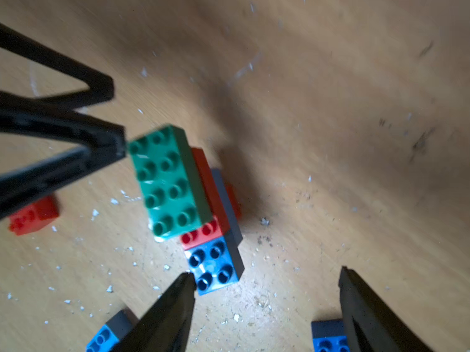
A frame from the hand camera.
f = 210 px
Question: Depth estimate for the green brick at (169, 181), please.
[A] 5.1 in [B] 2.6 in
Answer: A

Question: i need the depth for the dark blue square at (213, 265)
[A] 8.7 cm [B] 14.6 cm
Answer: B

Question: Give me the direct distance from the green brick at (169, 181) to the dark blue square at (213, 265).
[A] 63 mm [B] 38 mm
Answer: A

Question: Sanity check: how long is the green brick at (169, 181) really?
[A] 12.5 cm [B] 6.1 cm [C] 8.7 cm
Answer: B

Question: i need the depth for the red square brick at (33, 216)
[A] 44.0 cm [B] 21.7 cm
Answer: B

